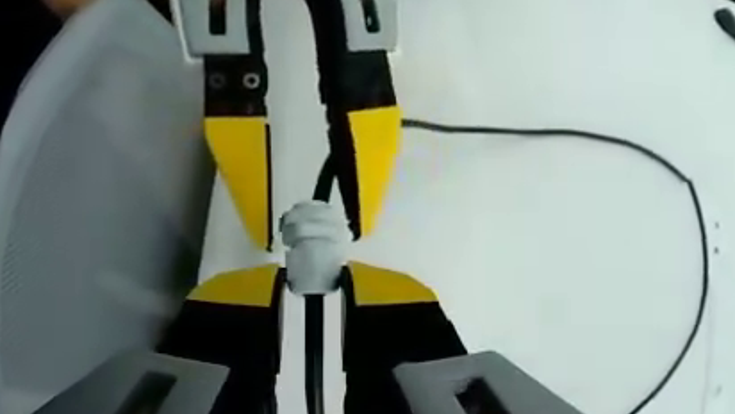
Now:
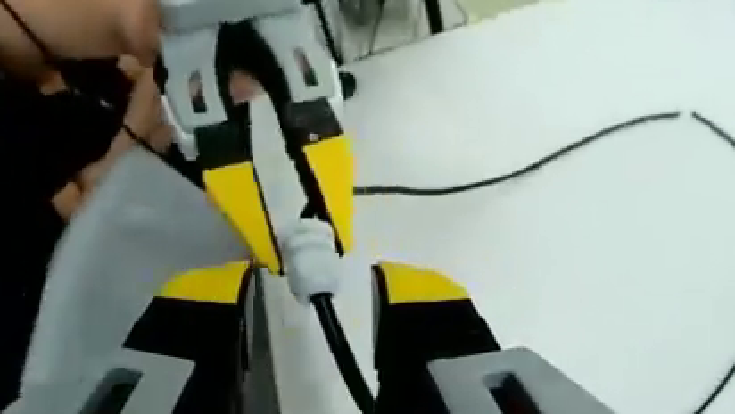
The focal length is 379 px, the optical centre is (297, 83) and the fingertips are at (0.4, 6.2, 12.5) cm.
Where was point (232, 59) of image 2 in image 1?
out of view
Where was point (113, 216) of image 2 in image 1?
[84, 63]
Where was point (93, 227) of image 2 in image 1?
[62, 72]
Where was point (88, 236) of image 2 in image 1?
[55, 81]
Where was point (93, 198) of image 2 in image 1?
[70, 33]
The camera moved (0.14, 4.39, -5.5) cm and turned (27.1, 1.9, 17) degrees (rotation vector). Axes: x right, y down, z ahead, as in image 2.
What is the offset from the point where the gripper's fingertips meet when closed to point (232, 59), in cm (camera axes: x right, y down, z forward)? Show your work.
In image 1: out of view, so can't triangulate
Depth by eye: about 20.6 cm
Right of the camera = (x - centre x) * depth / focal length = (232 - 297) * 20.6 / 379 = -3.5 cm
Down from the camera = (y - centre y) * depth / focal length = (59 - 83) * 20.6 / 379 = -1.3 cm
Offset = (right, down, depth) - fingertips = (-3.5, -1.3, 20.6) - (0.4, 6.2, 12.5) = (-3.9, -7.5, 8.1) cm
Between the fingers? no
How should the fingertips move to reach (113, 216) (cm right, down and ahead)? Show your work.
In image 1: (84, 63)
Lens distortion: too large to triangulate
Depth by eye: about 28.7 cm
Right of the camera: about -16.0 cm
Down from the camera: about 11.6 cm
Offset = (right, down, depth) - fingertips = (-16.0, 11.6, 28.7) - (0.4, 6.2, 12.5) = (-16.4, 5.4, 16.2) cm
Between the fingers? no
